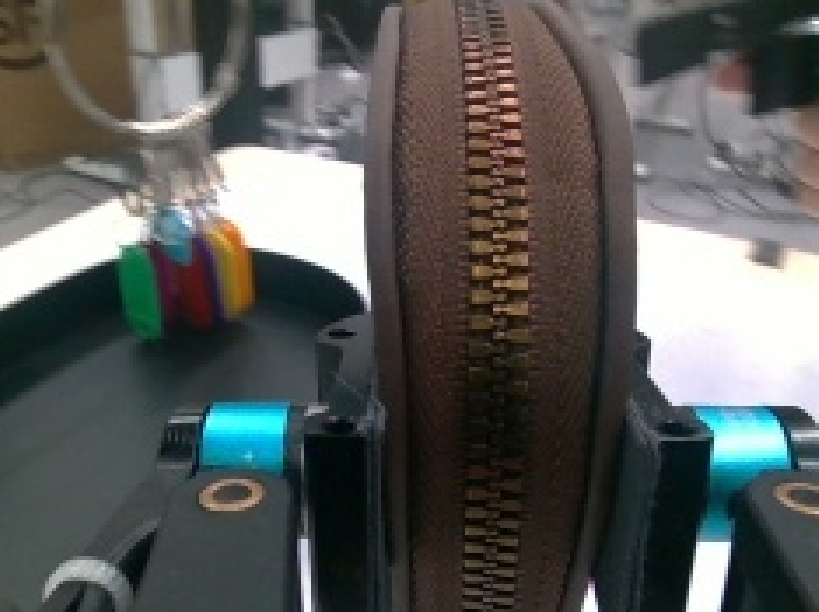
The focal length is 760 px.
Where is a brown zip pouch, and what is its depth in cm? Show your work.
Pixel: (498, 187)
Edges: (380, 371), (632, 359)
Size in the image = √((632 - 380)² + (371 - 359)²) = 252 px
Physical size ≈ 2.7 cm
Depth = focal length × physical size / size in the image = 760 × 2.7 / 252 = 8.1 cm
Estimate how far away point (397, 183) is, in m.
0.08
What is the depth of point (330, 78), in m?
2.93
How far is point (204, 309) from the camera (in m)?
0.36
